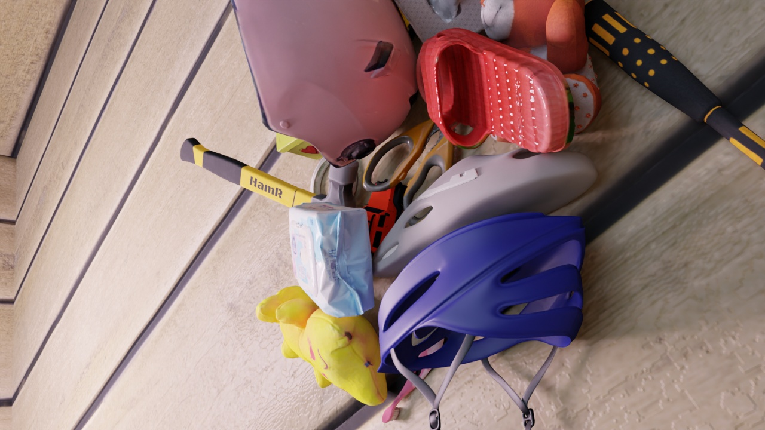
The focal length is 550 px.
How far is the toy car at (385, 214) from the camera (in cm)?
67.5
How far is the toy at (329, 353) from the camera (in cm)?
68.3
